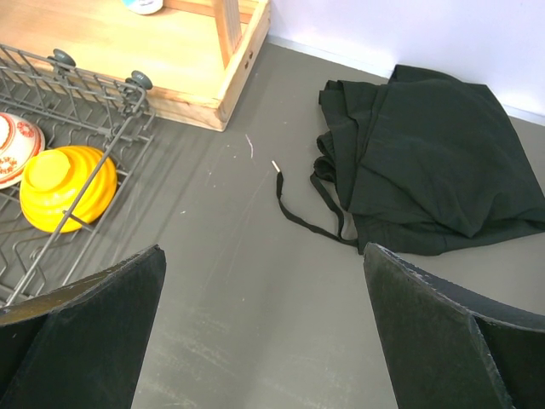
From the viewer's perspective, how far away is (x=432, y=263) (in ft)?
1.340

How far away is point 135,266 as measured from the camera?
0.116 m

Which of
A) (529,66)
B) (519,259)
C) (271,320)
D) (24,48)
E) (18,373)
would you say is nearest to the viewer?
(18,373)

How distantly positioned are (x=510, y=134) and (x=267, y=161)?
33.0 centimetres

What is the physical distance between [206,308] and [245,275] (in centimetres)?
5.9

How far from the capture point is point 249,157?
18.56 inches

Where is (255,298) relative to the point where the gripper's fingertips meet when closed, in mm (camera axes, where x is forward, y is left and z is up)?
(246, 16, -88)

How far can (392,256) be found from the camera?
0.126 meters

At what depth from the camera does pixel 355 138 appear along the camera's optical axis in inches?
16.17

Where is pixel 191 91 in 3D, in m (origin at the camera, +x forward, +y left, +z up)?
(0.512, 0.125, 0.178)

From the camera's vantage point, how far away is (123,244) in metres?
0.422

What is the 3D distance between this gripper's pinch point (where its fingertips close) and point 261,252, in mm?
271

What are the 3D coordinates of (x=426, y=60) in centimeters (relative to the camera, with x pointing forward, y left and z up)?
(51.6, -24.0, 23.0)

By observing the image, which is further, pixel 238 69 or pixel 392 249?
pixel 238 69

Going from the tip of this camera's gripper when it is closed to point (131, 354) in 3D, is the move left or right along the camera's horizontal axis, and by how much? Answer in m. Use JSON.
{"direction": "left", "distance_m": 0.044}

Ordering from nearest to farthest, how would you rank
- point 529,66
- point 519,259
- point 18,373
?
point 18,373 → point 519,259 → point 529,66

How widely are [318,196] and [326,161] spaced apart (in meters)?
0.047

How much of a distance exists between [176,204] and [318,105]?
25.7 centimetres

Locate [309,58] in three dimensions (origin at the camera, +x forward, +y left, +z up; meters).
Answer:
(0.545, -0.061, 0.244)

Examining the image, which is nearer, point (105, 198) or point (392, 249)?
point (392, 249)

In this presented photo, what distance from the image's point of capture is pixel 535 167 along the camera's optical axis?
0.463 metres

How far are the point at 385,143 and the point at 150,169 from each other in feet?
1.029

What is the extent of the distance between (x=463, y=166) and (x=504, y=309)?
15.01 inches

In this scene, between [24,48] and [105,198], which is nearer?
[105,198]

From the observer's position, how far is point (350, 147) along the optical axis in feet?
1.328

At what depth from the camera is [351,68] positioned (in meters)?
0.537

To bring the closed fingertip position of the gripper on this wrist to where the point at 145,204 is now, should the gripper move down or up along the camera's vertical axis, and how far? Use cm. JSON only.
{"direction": "up", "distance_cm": 2.5}
